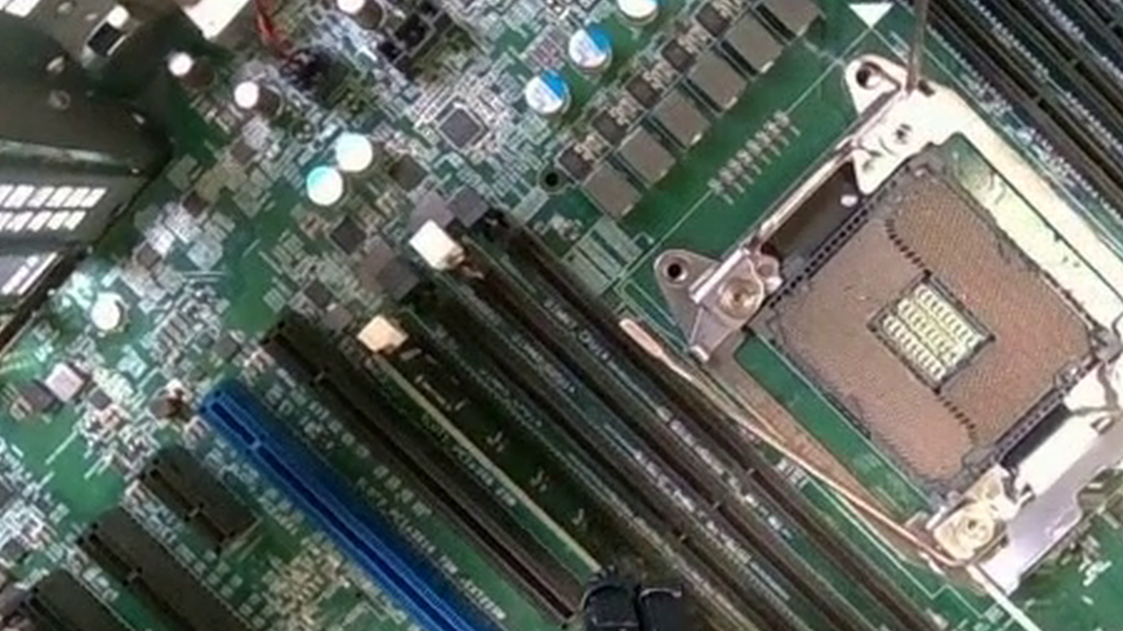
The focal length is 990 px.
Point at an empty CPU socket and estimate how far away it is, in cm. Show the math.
Location: (937, 337)
Edges: (833, 235), (1027, 429)
Apparent size = sqrt((1027 - 833)^2 + (429 - 235)^2) = 274 px
True size ≈ 5.8 cm
Depth = focal length * true size / apparent size = 990 * 5.8 / 274 = 21.0 cm
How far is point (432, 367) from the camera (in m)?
0.199
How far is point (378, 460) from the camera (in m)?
0.208
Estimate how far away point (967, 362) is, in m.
0.205
